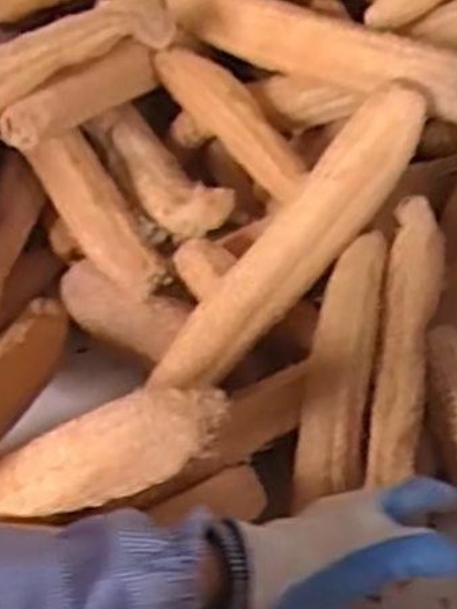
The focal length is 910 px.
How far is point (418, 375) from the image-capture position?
0.833 metres

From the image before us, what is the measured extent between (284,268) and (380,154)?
143 mm

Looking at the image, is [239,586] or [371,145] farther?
[371,145]

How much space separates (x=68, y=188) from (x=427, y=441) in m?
0.468

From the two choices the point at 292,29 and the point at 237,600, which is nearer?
the point at 237,600

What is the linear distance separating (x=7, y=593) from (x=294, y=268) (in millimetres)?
474

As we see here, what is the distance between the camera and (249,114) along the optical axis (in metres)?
0.984

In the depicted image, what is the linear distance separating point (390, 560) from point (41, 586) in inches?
7.63

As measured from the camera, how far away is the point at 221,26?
1.042m

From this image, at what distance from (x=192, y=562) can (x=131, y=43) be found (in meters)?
0.650

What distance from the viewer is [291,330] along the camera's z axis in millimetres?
964

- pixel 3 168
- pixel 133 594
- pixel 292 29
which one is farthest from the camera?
pixel 3 168

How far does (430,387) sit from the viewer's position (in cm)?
84.8

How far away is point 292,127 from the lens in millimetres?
1033

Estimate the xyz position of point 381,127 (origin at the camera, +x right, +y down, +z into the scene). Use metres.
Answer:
(0.143, -0.164, 0.834)

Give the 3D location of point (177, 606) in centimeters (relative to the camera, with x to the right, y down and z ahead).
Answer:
(-2.6, 16.0, 48.5)

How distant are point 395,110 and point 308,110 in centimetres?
19.2

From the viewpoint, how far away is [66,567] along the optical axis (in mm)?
476

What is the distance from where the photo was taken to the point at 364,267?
0.846m

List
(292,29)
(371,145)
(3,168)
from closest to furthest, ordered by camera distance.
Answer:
(371,145), (292,29), (3,168)

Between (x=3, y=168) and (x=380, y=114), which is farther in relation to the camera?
(x=3, y=168)

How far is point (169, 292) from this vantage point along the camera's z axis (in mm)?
983

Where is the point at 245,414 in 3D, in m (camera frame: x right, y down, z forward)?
(0.017, 0.107, 0.884)
